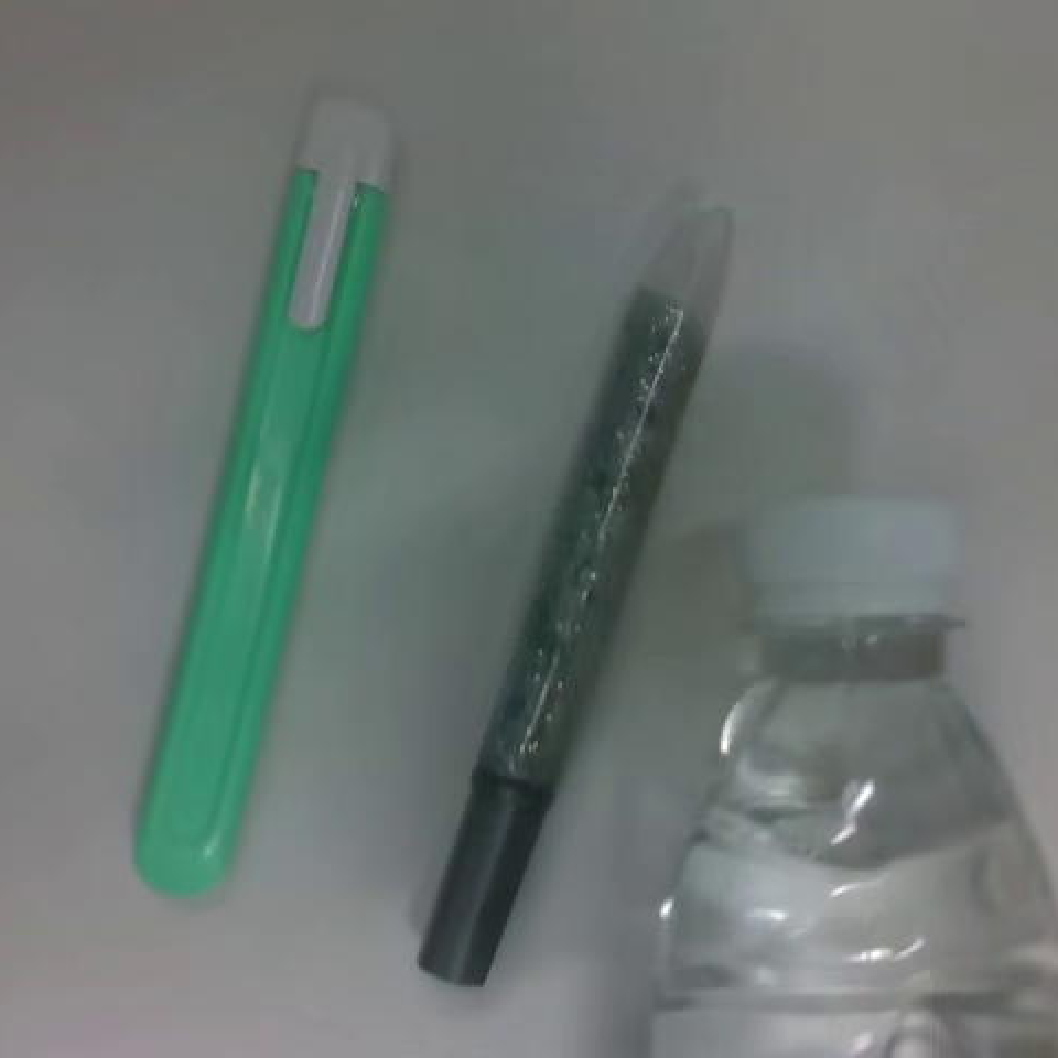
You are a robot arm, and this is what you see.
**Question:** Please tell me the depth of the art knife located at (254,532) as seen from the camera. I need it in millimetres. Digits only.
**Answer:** 216

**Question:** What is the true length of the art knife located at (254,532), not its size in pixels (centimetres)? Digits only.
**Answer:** 13.2

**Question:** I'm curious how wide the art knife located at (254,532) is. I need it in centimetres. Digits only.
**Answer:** 1.6

